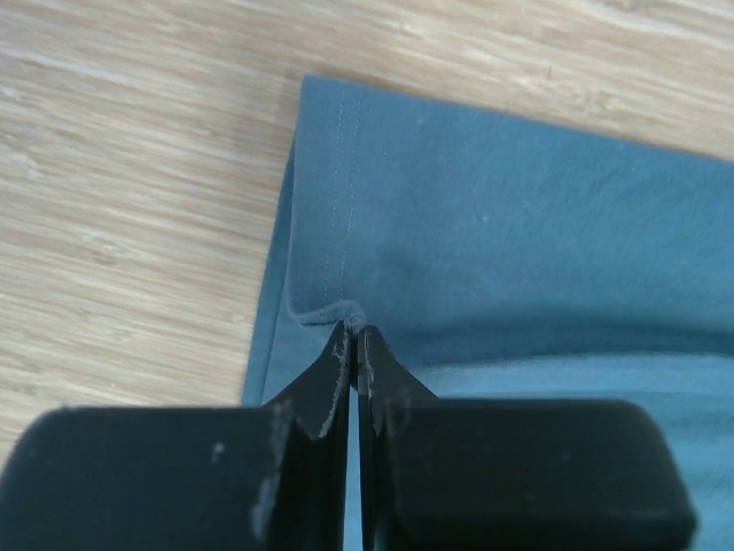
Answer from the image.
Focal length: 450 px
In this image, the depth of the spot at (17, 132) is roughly 0.176 metres.
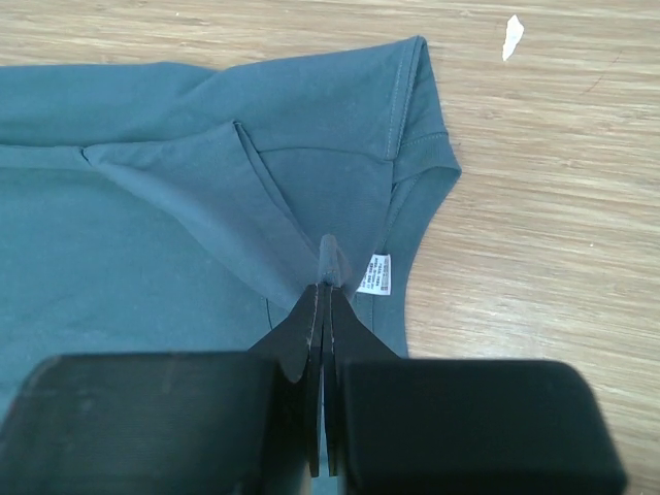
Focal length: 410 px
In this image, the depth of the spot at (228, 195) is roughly 0.284 metres.
